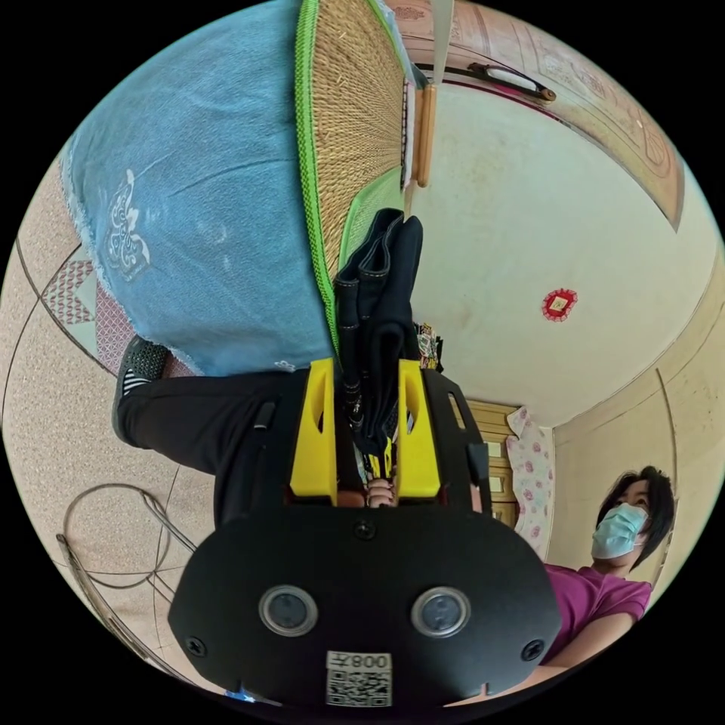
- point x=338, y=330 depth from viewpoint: 10.3 inches.
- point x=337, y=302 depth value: 9.1 inches.
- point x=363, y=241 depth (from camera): 11.7 inches.
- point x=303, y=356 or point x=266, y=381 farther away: Point x=266, y=381.
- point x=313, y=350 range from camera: 10.7 inches.
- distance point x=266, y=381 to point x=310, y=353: 4.4 inches.
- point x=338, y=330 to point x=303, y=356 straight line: 2.4 inches.
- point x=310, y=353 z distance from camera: 10.8 inches.
